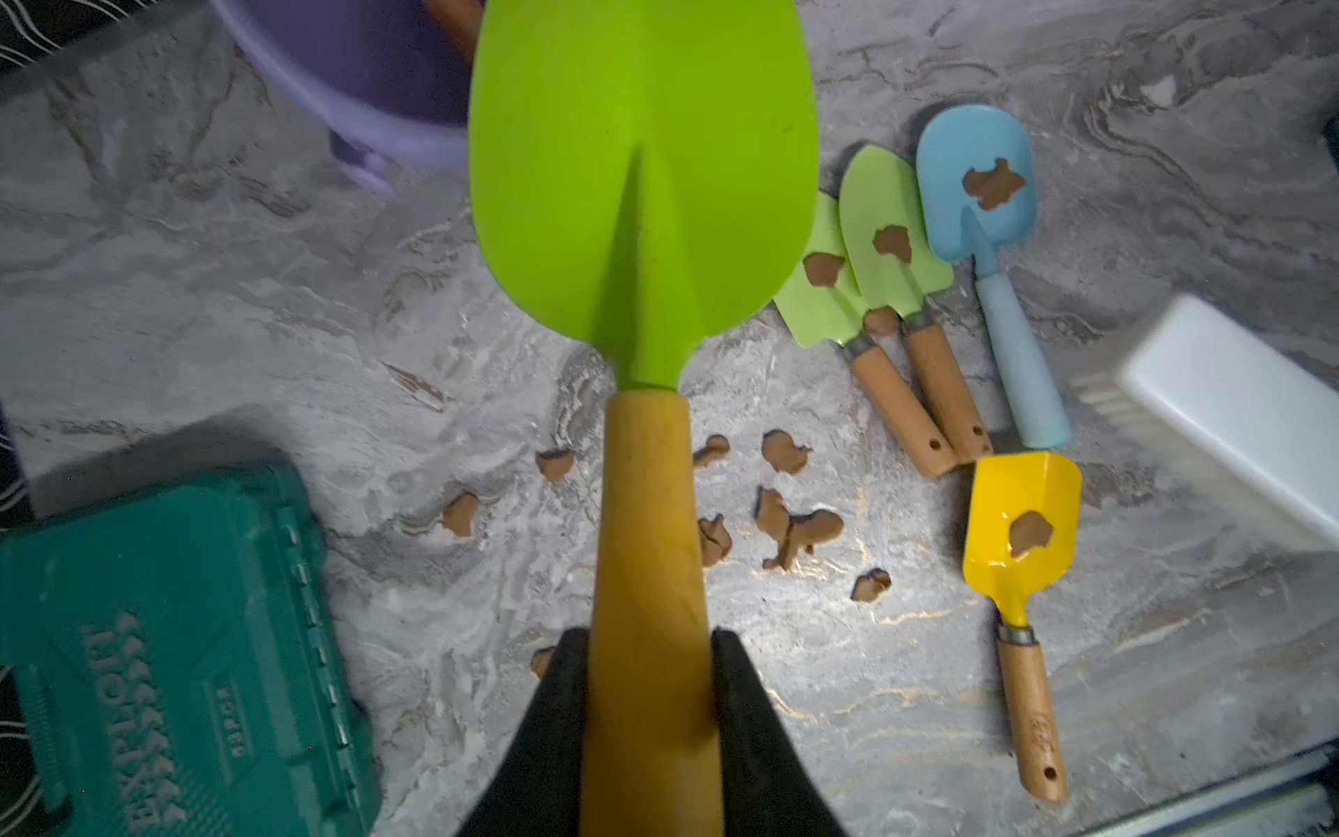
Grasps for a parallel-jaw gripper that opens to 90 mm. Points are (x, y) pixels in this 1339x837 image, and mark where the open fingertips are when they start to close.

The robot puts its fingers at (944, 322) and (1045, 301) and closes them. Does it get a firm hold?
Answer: Yes

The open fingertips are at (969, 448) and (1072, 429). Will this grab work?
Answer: No

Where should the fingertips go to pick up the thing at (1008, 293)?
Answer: [[966, 336], [1030, 317]]

